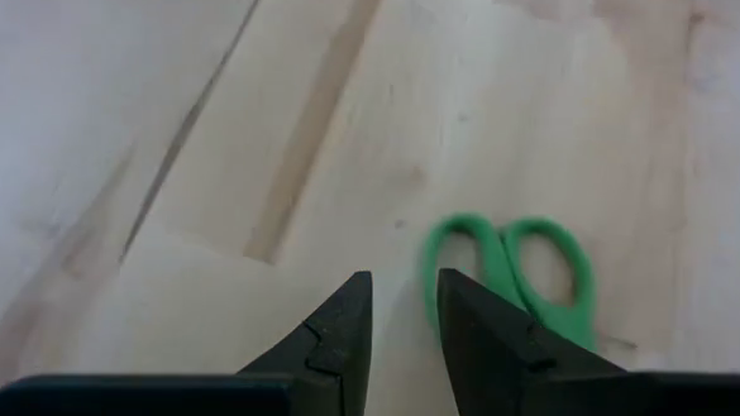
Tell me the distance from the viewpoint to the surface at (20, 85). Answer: Looks like 0.139m.
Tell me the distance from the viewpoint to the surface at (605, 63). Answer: Looks like 0.173m.
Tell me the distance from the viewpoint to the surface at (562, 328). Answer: Looks like 0.129m.
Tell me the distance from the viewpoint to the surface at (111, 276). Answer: Looks like 0.123m.
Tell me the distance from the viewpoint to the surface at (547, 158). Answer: Looks like 0.155m.
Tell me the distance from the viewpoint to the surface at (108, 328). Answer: Looks like 0.118m.
